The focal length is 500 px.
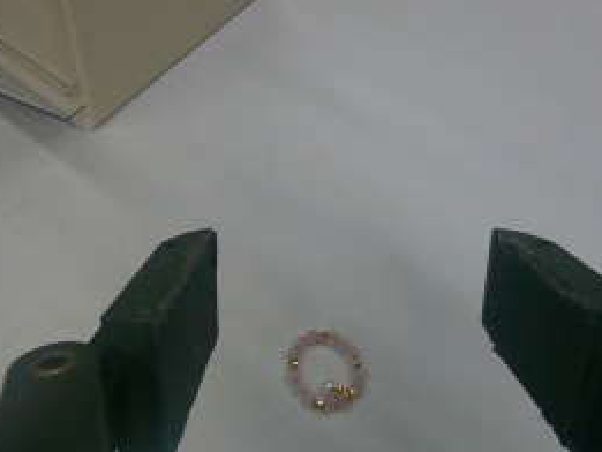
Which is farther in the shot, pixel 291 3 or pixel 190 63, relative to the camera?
pixel 291 3

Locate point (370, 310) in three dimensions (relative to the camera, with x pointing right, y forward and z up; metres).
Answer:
(0.024, 0.174, -0.029)

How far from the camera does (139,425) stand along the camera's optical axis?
0.227 ft

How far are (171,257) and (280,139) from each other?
0.134 meters

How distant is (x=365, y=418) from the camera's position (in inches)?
6.13

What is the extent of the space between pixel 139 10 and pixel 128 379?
17.9 cm

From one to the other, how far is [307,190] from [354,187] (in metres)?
0.018

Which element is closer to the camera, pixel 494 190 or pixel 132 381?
pixel 132 381

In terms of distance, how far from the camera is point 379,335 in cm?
16.9

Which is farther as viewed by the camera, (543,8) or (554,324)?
(543,8)

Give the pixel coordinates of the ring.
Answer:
[326,372]

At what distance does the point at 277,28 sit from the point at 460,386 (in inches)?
7.22

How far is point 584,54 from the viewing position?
0.237 m

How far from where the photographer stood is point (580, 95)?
22.4 cm

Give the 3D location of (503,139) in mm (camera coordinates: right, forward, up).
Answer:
(86, 212, 37)

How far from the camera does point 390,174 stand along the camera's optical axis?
203mm

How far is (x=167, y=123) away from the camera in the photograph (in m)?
0.219

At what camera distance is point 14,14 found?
0.249 metres
